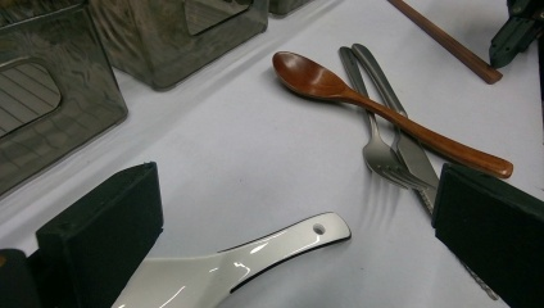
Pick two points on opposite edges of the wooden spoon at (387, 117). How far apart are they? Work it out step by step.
Physical size ≈ 17.8 cm
Endpoints: (274, 61), (506, 177)
Size in the image = √((506 − 274)² + (177 − 61)²) = 259 px
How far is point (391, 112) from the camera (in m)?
0.200
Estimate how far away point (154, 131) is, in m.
0.191
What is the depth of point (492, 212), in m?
0.067
